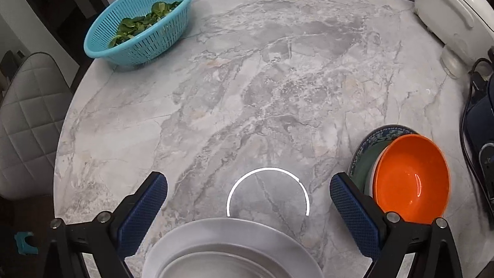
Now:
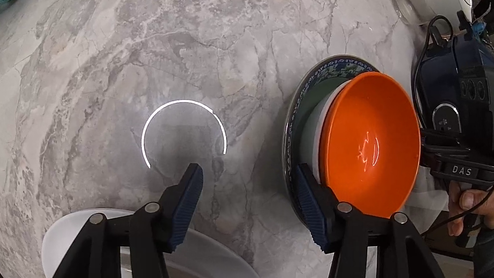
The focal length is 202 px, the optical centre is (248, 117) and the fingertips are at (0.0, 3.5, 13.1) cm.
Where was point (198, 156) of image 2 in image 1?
[297, 193]
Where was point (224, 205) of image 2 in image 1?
[309, 226]
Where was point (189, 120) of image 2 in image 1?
[293, 171]
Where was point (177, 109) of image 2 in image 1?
[286, 164]
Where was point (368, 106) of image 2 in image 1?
[408, 157]
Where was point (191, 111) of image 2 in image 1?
[295, 165]
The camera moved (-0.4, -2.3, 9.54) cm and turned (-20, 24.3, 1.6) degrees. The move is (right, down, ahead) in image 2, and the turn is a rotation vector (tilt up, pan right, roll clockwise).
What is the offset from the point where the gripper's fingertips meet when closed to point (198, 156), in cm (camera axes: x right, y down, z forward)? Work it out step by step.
Match in image 1: (297, 193)
Lens distortion: too large to triangulate
Depth by eye ≈ 14.7 cm
Right of the camera ≈ -3.8 cm
Down from the camera ≈ 2.9 cm
From the fingertips = (right, down, depth) − fingertips = (-3.8, 2.9, 14.7) − (0.0, 3.5, 13.1) = (-3.8, -0.6, 1.6) cm
If I closed now, would that point be between the fingertips? no
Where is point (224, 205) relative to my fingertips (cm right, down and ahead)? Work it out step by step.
Match in image 1: (309, 226)
Lens distortion: too large to triangulate
Depth by eye ≈ 14.8 cm
Right of the camera ≈ -1.9 cm
Down from the camera ≈ 6.9 cm
From the fingertips = (right, down, depth) − fingertips = (-1.9, 6.9, 14.8) − (0.0, 3.5, 13.1) = (-1.9, 3.4, 1.7) cm
If I closed now, would that point be between the fingertips? no
